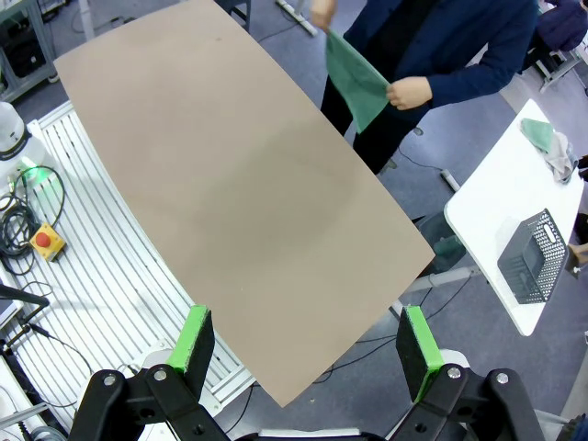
Distance of the basket at x=533, y=257 from the lens? (Unit: millimetres)
1060 millimeters
is pixel x=44, y=36 more distant from the lens than pixel x=111, y=32
Write 1 for yes and 0 for no.
1
Need to know the nearer one: pixel x=470, y=315 or pixel x=21, y=311.
Pixel x=21, y=311
Pixel x=135, y=361: less than 300 millimeters from camera? Write 1 for yes and 0 for no.
0
Tell me the distance from the viewpoint to pixel x=419, y=58. (Unit: millimetres)
849 millimeters
The basket at x=533, y=257 is how far from pixel x=21, y=311? (Unit: millimetres)
1701 millimeters
Any idea how far pixel x=44, y=36 is from pixel x=423, y=16? (Unit: millimetres)
1912 millimeters
